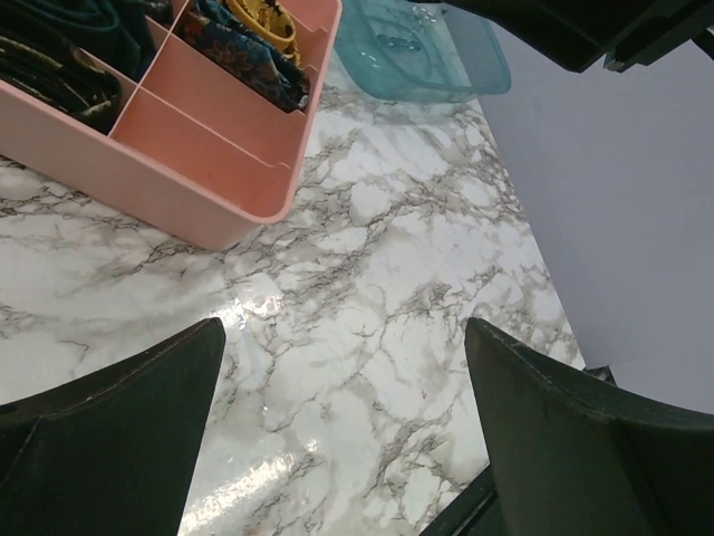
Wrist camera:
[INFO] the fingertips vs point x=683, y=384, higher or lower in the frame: higher
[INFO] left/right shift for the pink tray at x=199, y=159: 11.9 cm to the left
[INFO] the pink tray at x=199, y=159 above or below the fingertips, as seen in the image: above
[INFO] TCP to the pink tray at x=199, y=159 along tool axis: 20.4 cm
